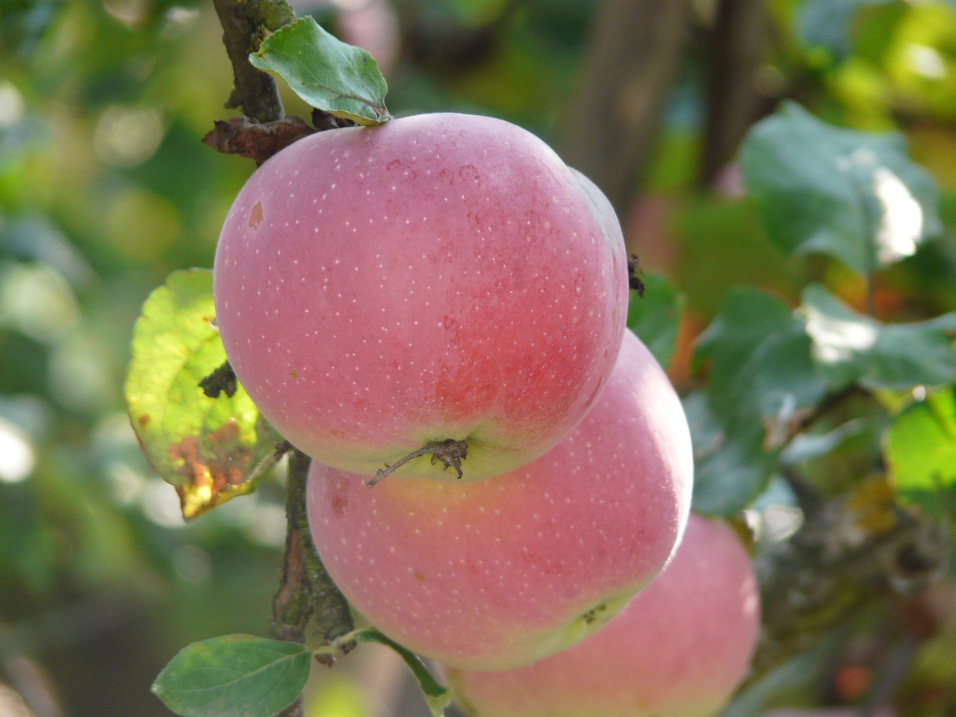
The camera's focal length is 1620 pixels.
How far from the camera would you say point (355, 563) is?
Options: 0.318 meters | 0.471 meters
0.318 meters
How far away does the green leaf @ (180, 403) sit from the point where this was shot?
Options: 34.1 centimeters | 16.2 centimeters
34.1 centimeters
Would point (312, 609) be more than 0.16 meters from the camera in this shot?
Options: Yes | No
Yes
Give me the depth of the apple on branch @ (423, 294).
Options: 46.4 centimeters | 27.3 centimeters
27.3 centimeters
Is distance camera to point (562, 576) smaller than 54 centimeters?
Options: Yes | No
Yes
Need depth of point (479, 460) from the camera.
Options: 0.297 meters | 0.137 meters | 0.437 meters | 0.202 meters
0.297 meters
